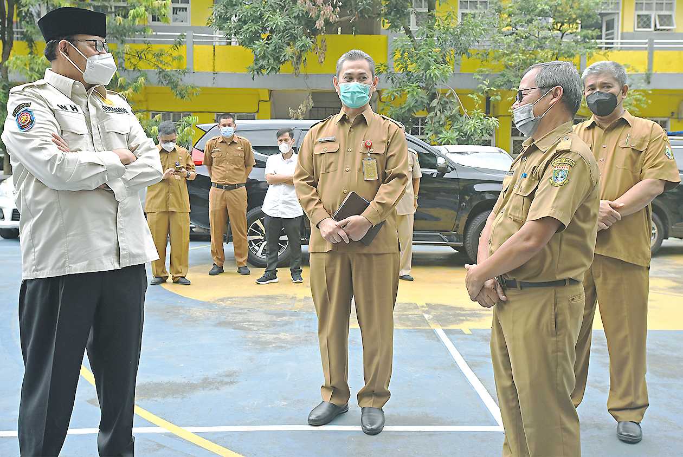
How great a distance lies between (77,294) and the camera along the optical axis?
290 centimetres

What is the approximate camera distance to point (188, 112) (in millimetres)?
18438

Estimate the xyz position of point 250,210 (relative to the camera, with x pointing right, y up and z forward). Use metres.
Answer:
(-1.23, 0.24, 9.27)

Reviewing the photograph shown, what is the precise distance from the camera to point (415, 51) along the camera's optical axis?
15.3 m

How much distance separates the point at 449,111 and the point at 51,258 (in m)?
13.6

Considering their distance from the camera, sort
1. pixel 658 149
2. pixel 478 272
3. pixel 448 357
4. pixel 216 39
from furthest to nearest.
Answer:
pixel 216 39, pixel 448 357, pixel 658 149, pixel 478 272

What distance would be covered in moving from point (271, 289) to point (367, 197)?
423 cm

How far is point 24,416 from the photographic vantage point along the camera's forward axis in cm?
288

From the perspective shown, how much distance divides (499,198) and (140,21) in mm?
14152

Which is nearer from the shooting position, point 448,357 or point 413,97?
point 448,357

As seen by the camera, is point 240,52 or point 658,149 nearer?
point 658,149

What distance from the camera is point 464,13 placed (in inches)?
649

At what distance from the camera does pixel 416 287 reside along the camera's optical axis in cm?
809

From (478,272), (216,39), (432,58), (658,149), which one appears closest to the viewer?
(478,272)

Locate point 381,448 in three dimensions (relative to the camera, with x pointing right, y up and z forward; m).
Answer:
(0.21, -1.14, 3.55)

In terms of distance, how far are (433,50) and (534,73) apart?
13.0 metres

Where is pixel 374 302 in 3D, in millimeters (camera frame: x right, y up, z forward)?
(185, -418, 3875)

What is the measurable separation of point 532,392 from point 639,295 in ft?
4.36

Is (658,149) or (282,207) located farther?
(282,207)

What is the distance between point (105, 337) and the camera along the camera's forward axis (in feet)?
10.0

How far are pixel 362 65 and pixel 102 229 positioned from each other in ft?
5.74

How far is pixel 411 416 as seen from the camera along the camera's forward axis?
400 cm

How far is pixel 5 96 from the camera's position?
14.2 metres
